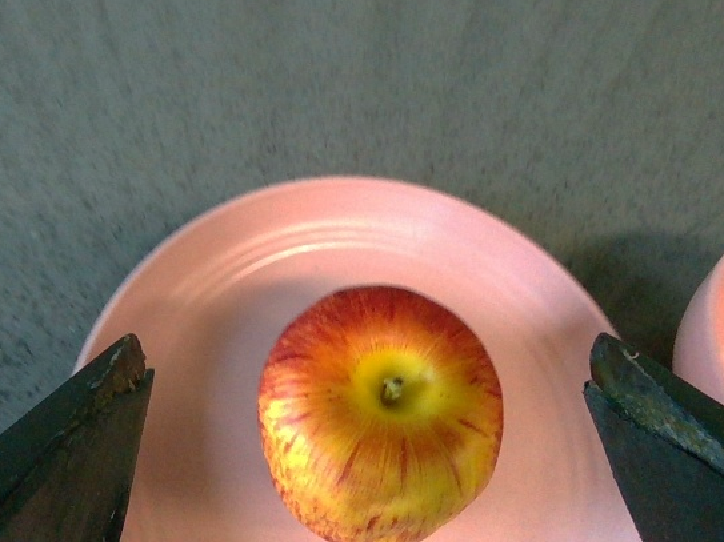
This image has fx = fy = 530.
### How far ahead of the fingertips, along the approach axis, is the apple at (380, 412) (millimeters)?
About 16 millimeters.

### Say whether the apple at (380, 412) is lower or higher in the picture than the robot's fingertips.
Lower.

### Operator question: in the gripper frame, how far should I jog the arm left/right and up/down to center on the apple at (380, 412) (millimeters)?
9 millimeters to the right; 38 millimeters down.

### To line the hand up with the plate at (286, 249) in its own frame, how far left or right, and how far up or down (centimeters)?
1.9 centimeters to the left; 5.1 centimeters down.

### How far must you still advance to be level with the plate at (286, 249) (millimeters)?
About 114 millimeters.

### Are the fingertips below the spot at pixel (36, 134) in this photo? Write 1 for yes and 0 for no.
1.

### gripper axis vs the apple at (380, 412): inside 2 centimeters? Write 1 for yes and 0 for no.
0

